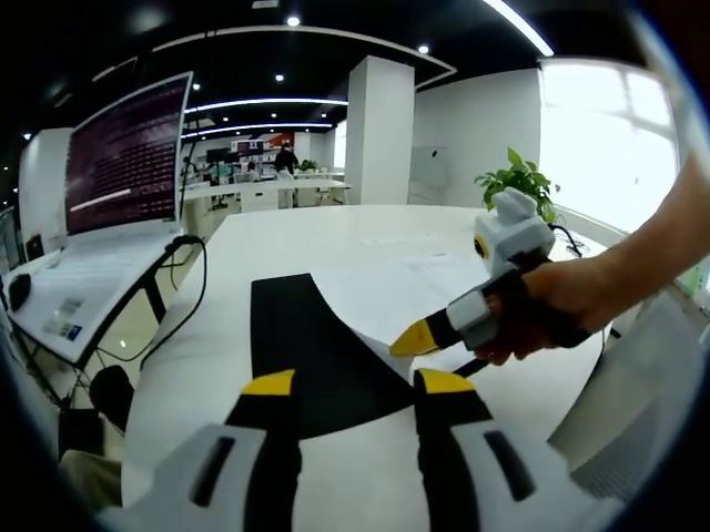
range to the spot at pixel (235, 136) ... 544 cm
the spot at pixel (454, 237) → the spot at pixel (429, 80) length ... 387 cm
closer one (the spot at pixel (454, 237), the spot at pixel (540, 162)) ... the spot at pixel (454, 237)
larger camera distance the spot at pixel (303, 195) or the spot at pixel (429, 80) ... the spot at pixel (303, 195)
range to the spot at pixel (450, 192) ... 310 cm
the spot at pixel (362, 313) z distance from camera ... 34 cm
